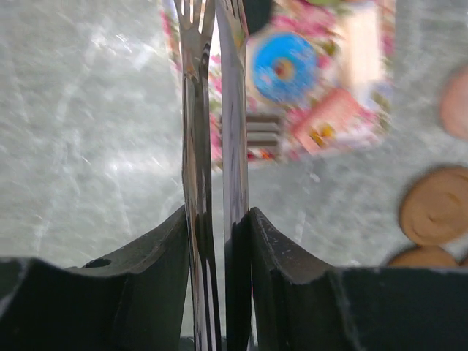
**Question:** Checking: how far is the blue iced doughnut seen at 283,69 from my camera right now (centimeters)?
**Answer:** 26.2 centimeters.

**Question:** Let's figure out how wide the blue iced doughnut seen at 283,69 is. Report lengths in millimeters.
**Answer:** 60 millimeters.

